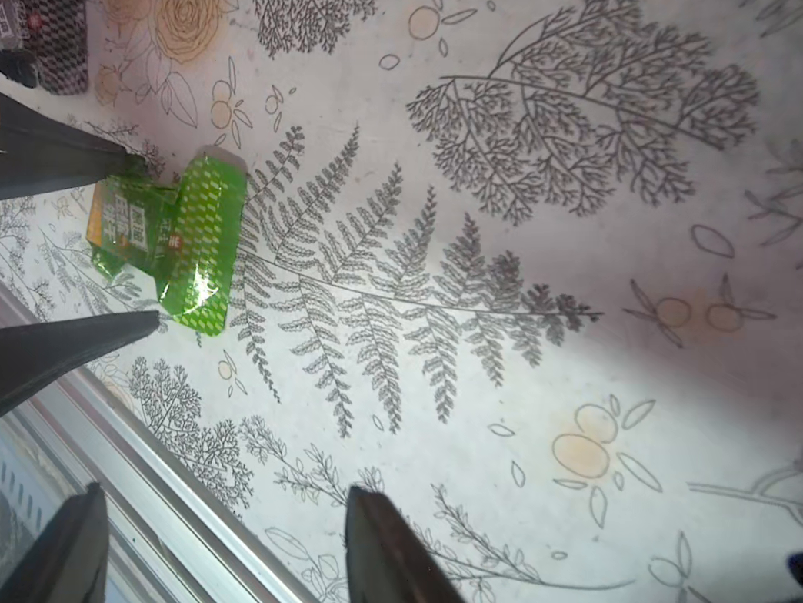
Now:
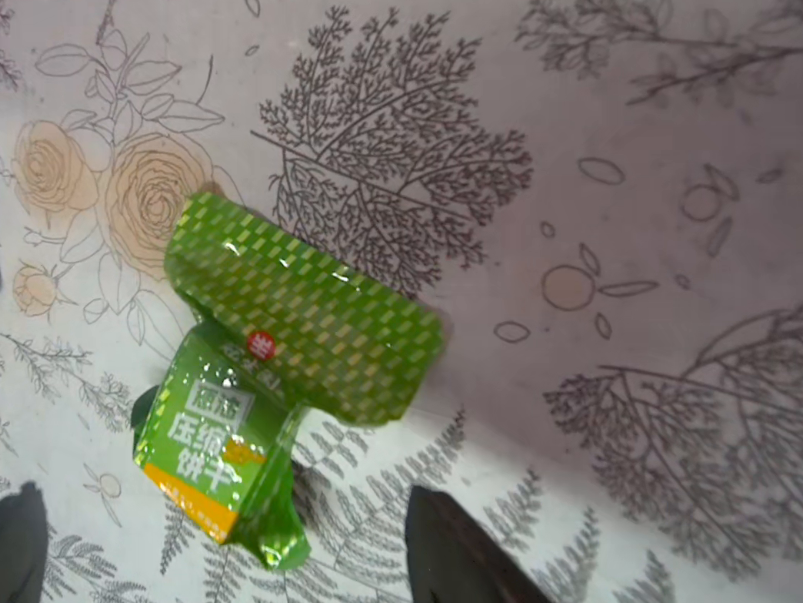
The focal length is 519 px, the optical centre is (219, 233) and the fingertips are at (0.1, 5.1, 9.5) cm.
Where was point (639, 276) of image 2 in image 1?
[466, 6]
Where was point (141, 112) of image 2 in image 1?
out of view
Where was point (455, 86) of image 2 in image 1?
out of view
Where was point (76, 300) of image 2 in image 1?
[131, 88]
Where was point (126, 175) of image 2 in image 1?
out of view
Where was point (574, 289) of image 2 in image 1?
[427, 23]
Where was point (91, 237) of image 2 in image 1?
[143, 39]
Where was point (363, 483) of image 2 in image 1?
[295, 193]
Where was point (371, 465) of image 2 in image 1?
[300, 179]
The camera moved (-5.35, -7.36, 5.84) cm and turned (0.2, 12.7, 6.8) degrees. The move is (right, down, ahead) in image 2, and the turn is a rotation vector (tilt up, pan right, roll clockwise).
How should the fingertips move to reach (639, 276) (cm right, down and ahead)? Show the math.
Same point in image 1: (466, 6)
Lens distortion: small
Corrected for the turn = (466, 6) rotated by (-0.2, -12.7, -6.8) degrees = (311, 5)
Parallax in x = 311 - 639 = -328 px
Pixels from centre = 311 - 219 = 92 px
Depth = (focal length * move right - pixels from centre * move ahead) / parallax = (519 * (-5.35) - 92 * 5.84) / (-328) = (-2776.65 - 537.28) / (-328) = -3313.93 / (-328) = 10.1 cm
Right of the camera = (x - centre x) * depth / focal length = (639 - 219) * 10.1 / 519 = 8.2 cm
Down from the camera = (y - centre y) * depth / focal length = (276 - 233) * 10.1 / 519 = 0.8 cm
Offset = (right, down, depth) - fingertips = (8.2, 0.8, 10.1) - (0.1, 5.1, 9.5) = (8.1, -4.3, 0.6) cm
Is that point where the fingertips would close? no
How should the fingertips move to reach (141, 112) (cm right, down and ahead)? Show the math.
Same point in image 1: out of view, so can't triangulate
Estimated depth: about 14.4 cm
Right of the camera: about -2.2 cm
Down from the camera: about -3.2 cm
Offset = (right, down, depth) - fingertips = (-2.2, -3.2, 14.4) - (0.1, 5.1, 9.5) = (-2.3, -8.3, 4.9) cm
Is that point where the fingertips would close? no
